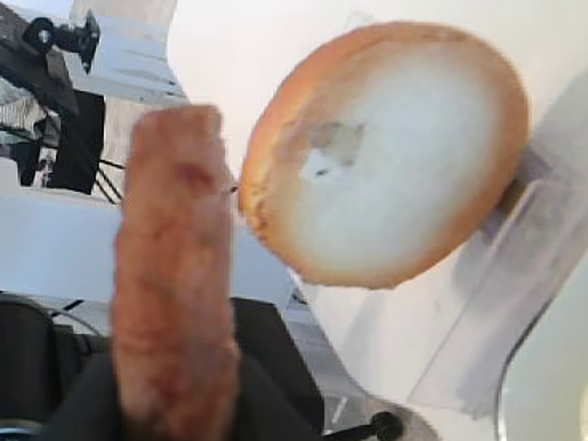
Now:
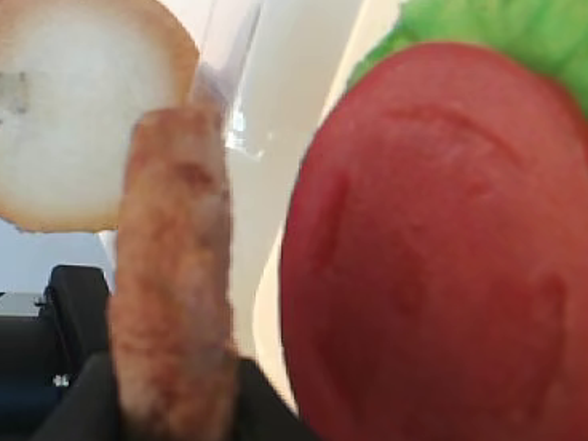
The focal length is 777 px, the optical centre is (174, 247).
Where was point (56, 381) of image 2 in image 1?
hidden
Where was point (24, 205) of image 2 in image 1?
[319, 257]
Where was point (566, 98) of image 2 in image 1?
out of view
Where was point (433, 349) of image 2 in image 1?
out of view
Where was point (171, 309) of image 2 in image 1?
moved
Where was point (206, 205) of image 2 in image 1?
moved
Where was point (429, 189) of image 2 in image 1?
out of view
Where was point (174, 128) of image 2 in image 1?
moved
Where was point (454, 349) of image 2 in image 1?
out of view
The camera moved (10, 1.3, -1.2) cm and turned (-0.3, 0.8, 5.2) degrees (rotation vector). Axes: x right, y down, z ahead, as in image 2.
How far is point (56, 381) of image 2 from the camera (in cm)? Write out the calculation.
Same point in image 1: hidden, so can't triangulate
Depth ≈ 42.8 cm
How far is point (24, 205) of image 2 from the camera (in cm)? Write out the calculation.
Same point in image 1: (319, 257)
Lens distortion: small
With the camera's turn undone = (319, 257) rotated by (0.3, -0.8, -5.2) degrees = (308, 240)
Disparity in x = 308 - 24 = 284 px
Pixels from centre = 308 - 174 = 134 px
Depth = (focal length × move right - pixels from centre × move ahead) / disparity = (777 × 10 - 134 × (-1.2)) / 284 = (7770 - (-160.8)) / 284 = 7930.8 / 284 = 27.9 cm
